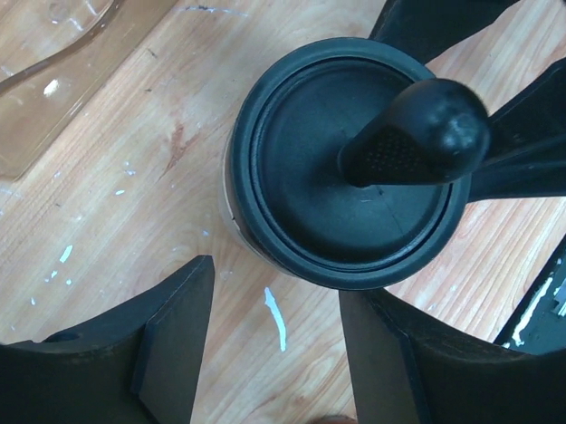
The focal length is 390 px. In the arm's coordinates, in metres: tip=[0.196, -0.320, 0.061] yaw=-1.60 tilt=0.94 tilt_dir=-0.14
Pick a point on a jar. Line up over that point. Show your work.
Jar: pixel (335, 174)
Going straight down, the gripper lands at: (275, 270)
Offset right in the image ≈ 0.005 m
Offset up in the image ≈ 0.027 m
Image right, in the arm's axes = (cos(yaw), sin(yaw)) = (cos(-1.60), sin(-1.60)) = (-0.029, -1.000)
Image up, in the arm's axes = (-sin(yaw), cos(yaw)) = (1.000, -0.029)
Move = offset right × image right + offset up × image up = 0.005 × (-0.029, -1.000) + 0.027 × (1.000, -0.029) = (0.027, -0.006) m
New position = tip + move = (0.196, -0.320) + (0.027, -0.006) = (0.223, -0.326) m
Distance to move = √(0.027² + (-0.006)²) = 0.028 m
Lined up before moving (within 0.02 m)? 0.028 ≥ 0.02, so no
